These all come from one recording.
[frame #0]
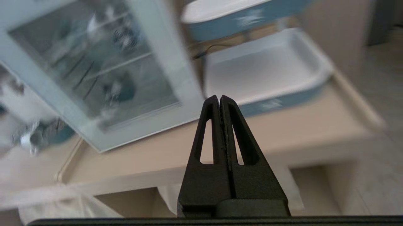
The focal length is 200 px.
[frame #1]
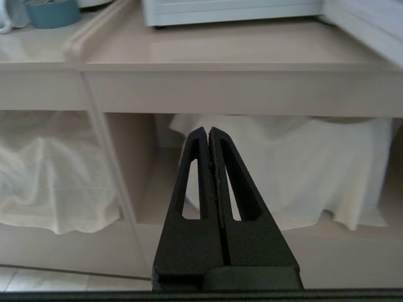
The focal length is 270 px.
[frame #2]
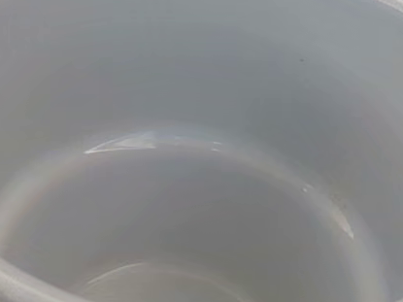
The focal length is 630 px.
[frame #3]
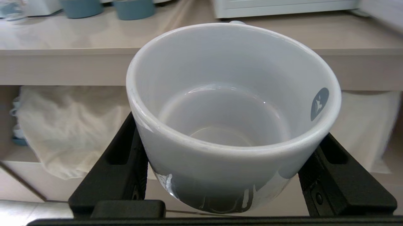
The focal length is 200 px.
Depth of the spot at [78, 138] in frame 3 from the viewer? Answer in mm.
around 819mm
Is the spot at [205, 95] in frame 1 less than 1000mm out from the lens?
yep
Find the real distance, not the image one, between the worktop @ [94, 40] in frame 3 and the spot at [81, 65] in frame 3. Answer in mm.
around 64mm
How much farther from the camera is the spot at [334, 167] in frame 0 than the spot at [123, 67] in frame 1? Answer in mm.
247mm
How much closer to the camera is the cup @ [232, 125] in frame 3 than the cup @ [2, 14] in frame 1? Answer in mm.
429mm
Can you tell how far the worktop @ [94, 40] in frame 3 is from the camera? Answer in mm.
around 483mm
